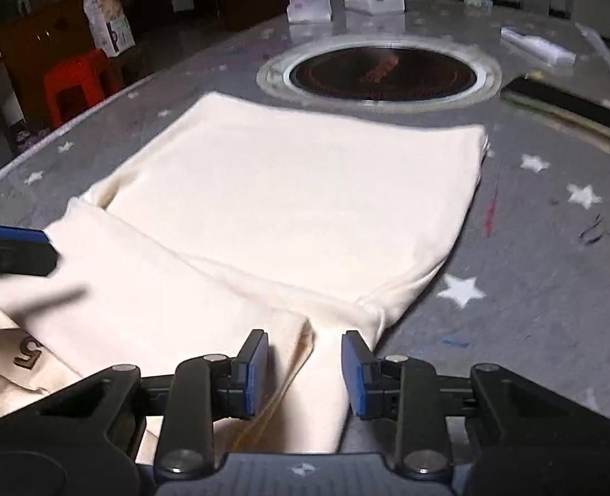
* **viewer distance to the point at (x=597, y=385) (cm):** 15.6
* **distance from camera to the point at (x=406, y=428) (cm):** 6.7
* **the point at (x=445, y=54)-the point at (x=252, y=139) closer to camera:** point at (x=252, y=139)
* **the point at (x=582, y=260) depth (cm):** 21.6
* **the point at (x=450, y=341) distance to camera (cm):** 19.0
